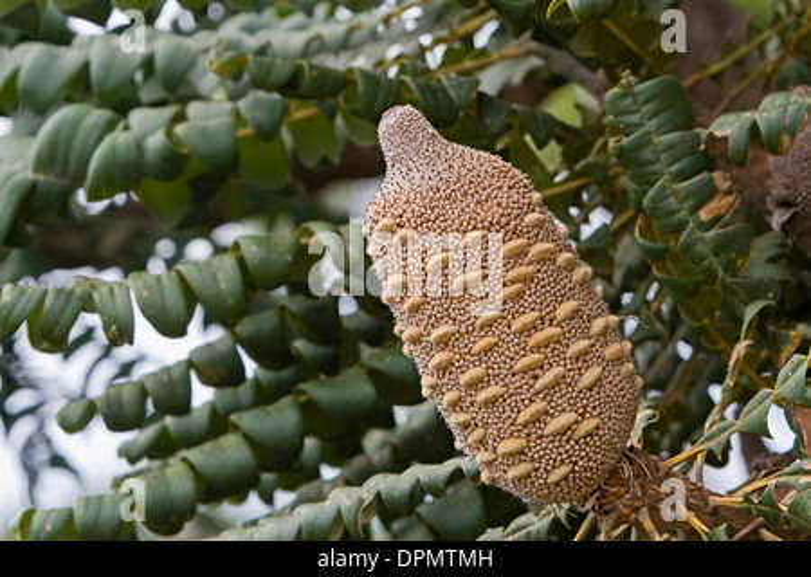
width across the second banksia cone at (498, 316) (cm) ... 8
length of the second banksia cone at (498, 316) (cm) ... 18
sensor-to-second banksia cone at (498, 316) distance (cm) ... 77
